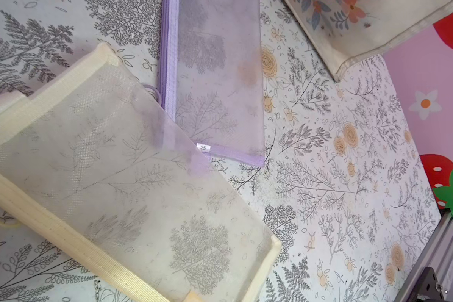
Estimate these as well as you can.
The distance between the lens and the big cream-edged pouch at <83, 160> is 7 in.
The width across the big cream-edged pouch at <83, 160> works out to 5 in.
